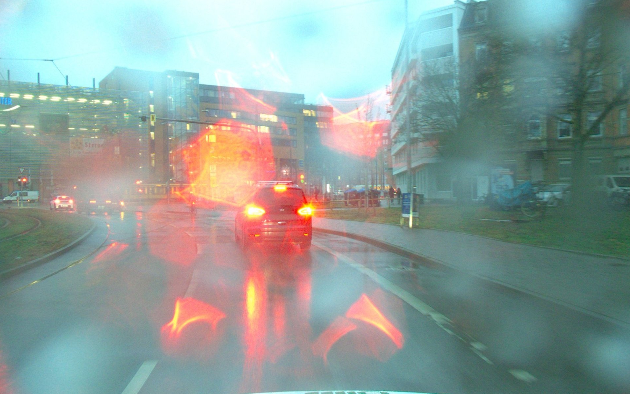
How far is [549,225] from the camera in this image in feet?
58.2

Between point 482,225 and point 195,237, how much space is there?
31903mm

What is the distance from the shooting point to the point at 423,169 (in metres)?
58.8

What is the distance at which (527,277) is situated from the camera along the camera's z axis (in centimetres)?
918

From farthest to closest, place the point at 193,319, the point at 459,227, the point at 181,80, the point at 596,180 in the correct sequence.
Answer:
the point at 596,180
the point at 181,80
the point at 459,227
the point at 193,319

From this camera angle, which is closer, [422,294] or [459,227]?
[422,294]

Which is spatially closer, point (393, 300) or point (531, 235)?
point (393, 300)

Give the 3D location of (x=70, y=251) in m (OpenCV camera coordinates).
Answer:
(-6.45, 1.37, 14.10)

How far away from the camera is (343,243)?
13439mm

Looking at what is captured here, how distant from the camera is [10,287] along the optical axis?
8875 mm

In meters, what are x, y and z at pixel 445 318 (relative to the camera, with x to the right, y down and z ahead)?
(1.67, 1.48, 6.81)

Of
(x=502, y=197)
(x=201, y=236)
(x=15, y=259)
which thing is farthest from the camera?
(x=201, y=236)

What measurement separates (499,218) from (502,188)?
18.4 ft

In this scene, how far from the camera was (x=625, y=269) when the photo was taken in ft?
29.8

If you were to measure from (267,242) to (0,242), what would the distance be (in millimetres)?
9418

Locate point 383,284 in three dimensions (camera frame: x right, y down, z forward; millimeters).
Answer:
(1204, 1463, 9402)

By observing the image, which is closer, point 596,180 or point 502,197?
point 502,197

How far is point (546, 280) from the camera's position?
8.95 m

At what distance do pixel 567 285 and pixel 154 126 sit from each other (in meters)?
26.6

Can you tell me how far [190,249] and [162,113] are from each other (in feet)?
59.9

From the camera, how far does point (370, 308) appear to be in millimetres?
7349

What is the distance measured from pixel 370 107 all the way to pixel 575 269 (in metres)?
19.5

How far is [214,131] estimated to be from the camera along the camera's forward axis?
4690 centimetres
